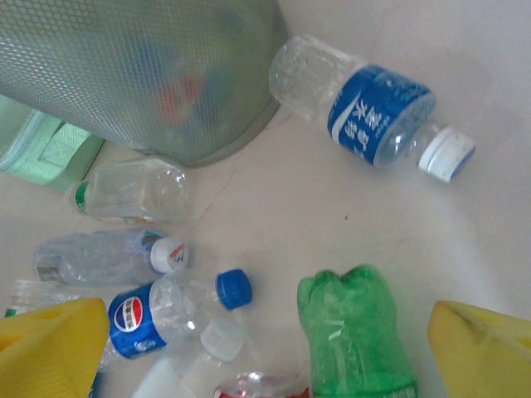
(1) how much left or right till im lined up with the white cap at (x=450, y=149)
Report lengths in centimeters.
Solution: 11 centimeters right
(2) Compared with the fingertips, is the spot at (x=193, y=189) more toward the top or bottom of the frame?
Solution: top
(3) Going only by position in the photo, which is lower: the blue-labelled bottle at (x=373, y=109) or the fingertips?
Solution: the fingertips
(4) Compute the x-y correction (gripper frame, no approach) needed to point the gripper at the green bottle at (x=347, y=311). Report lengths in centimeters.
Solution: 5 centimeters right, then 7 centimeters down
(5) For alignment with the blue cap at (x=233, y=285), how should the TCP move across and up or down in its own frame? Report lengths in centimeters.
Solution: 3 centimeters left, then 10 centimeters down
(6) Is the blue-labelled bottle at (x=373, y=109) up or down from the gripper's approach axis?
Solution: up
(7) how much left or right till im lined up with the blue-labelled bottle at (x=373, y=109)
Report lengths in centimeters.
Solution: 7 centimeters right
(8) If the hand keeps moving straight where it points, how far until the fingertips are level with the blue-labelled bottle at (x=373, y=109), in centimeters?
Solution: approximately 15 centimeters
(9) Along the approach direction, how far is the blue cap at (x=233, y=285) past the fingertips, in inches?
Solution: approximately 5 inches
